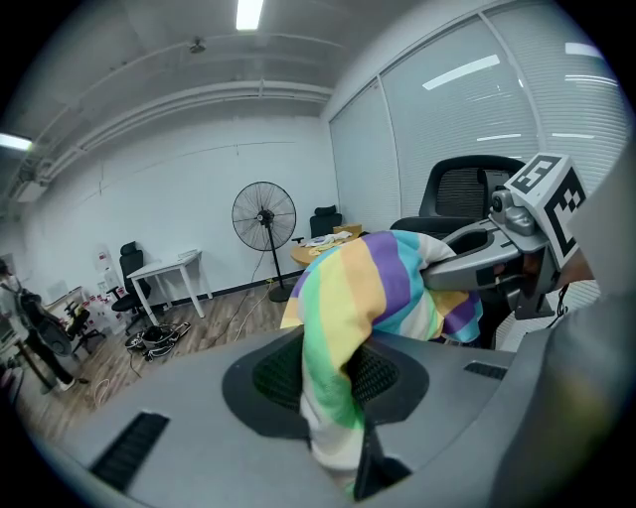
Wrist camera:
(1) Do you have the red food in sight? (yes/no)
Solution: no
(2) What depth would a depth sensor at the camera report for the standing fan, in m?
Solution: 1.62
